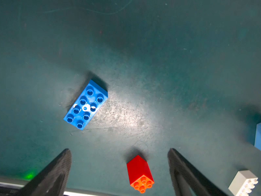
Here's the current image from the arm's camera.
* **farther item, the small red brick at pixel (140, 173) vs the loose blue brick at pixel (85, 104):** The small red brick
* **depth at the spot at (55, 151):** 7.2 in
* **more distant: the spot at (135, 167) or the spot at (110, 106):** The spot at (135, 167)
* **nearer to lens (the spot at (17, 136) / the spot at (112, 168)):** The spot at (17, 136)
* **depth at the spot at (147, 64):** 6.3 in
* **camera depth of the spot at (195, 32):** 6.2 in
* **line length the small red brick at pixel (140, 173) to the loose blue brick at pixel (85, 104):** 5.8 in
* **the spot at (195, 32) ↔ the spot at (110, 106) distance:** 6.1 in
